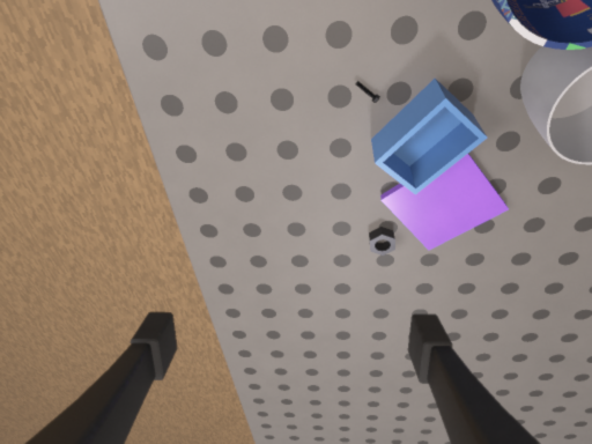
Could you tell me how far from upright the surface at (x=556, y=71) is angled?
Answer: 2°
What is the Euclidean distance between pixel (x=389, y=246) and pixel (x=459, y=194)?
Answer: 3 inches
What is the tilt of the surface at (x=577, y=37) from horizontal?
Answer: 86°
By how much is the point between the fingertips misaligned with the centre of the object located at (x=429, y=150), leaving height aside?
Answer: 4 inches
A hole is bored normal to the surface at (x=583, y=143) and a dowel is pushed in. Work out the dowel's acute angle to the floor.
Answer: 2°
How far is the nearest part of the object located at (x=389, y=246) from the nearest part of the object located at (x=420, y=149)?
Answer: 3 inches
